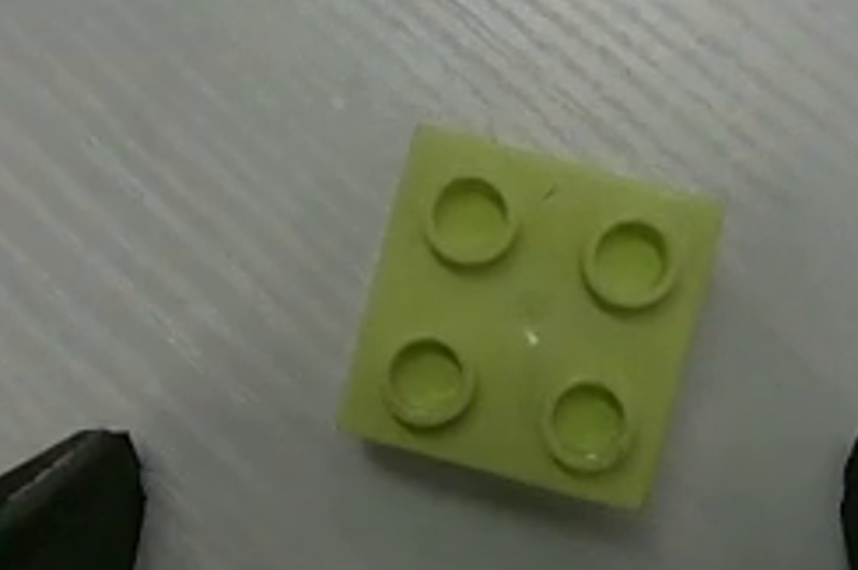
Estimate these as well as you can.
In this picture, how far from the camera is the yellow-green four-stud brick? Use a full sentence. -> The yellow-green four-stud brick appears at a camera distance of 13.3 cm.
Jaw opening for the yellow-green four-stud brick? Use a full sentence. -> The width of the yellow-green four-stud brick is 3.1 cm.
